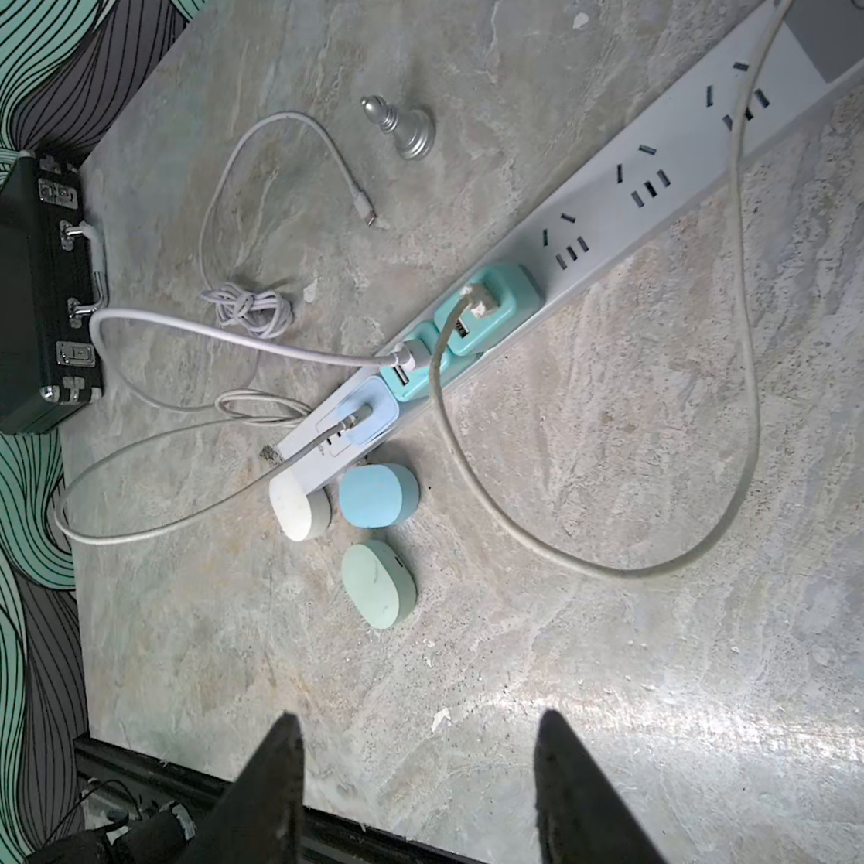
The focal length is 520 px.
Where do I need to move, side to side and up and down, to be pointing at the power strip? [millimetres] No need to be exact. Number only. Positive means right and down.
170, -133
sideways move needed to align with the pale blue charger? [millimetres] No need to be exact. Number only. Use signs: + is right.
-20
